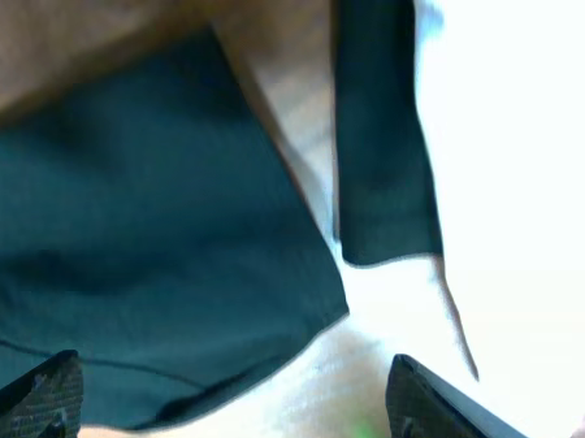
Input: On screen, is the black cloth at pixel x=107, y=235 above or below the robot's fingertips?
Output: above
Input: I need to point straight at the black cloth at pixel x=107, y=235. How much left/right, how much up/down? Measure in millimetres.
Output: 44 to the left, 10 up
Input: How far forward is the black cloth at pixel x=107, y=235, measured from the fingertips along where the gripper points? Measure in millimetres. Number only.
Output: 59
